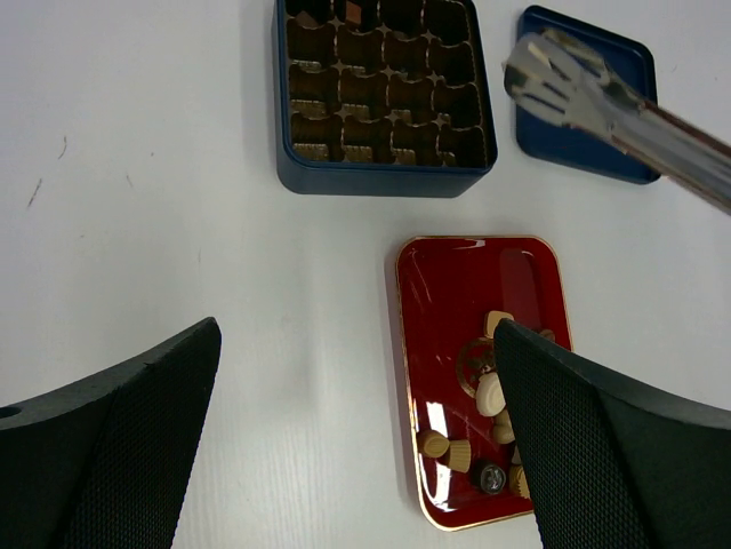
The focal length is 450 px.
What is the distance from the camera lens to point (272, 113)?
1.300 feet

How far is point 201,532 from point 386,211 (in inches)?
11.45

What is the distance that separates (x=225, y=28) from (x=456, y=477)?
440 mm

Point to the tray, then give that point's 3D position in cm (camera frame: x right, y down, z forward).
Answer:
(457, 280), at (8.3, 0.3, 41.0)

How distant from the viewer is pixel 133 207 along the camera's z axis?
34.7 centimetres

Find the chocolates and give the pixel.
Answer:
(491, 395)

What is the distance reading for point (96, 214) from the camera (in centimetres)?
33.8

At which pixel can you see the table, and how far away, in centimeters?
[171,229], 35.2 centimeters

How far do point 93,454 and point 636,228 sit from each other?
542 millimetres

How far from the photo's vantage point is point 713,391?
47.1 centimetres

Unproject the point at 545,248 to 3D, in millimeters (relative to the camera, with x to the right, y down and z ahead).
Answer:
(170, -27, 425)

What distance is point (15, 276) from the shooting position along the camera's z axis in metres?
0.315

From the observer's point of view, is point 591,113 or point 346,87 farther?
point 346,87

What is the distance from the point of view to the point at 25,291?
0.315m

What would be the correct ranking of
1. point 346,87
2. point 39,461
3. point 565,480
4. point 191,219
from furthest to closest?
point 346,87 → point 191,219 → point 565,480 → point 39,461

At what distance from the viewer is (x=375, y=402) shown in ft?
1.208

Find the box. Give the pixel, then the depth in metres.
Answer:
(383, 92), 0.386 metres

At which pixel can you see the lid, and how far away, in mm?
[623, 57], 534 mm

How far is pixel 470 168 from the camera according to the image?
0.374 meters

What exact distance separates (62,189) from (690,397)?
0.611 m

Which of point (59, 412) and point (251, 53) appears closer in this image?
point (59, 412)

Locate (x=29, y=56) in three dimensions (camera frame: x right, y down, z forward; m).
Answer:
(-0.265, -0.173, 0.348)
